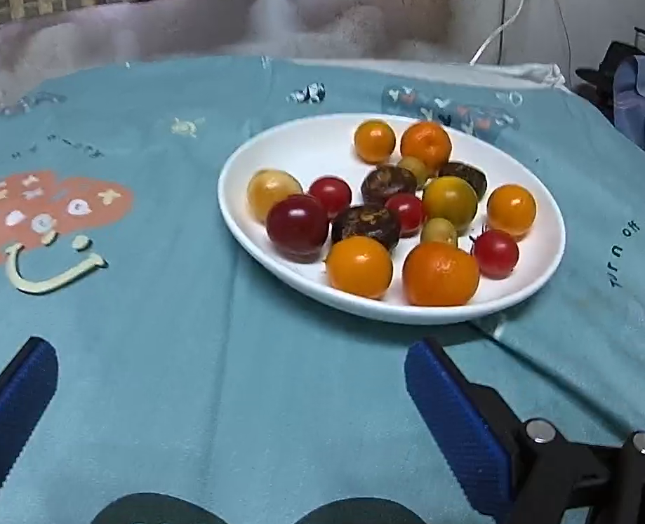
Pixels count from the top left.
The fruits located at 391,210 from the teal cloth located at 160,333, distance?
163mm
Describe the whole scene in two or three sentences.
A white oval plate holding orange, red, yellow and green round produce and a few dark brown, patterned pieces rests on a teal cloth printed with cartoon designs and lettering. Blue-padded black gripper fingers reach in from the lower left and lower right. Behind the cloth are a blurry brown and grey surface, a white cable and some dark items at the right edge.
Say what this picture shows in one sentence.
A white plate of assorted round fruits and vegetables, along with some dark brown, mushroom-like items, sits on a teal cloth in front of a gripper with blue pads.
